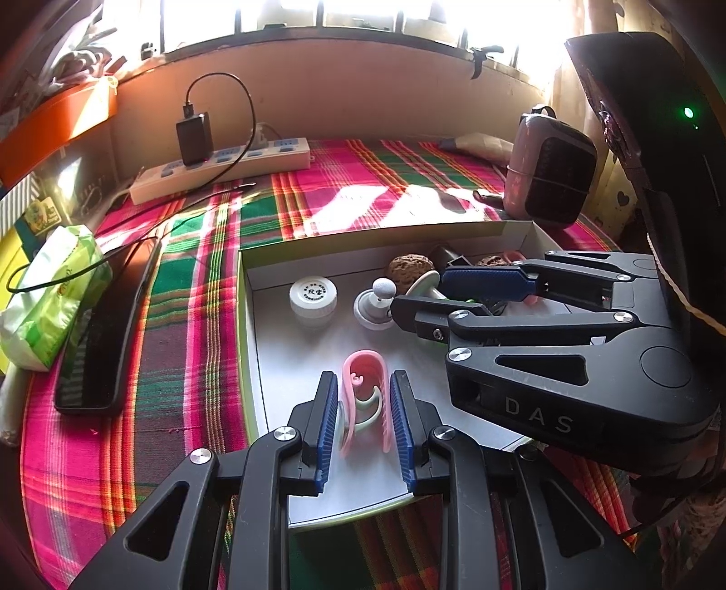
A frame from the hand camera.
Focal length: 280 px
Which sits in front relative to the camera, the shallow white box at pixel (254, 268) or the pink clip at pixel (363, 368)? Answer: the pink clip
Give me the range from the camera to pixel (181, 438). Answer in centimetres. Answer: 11.1 cm
What's the distance to pixel (428, 111) from the camera position in centimetres? Answer: 42.8 cm
From this vantage point, how far off is pixel (156, 339) in centimetres? Answer: 14.7 cm
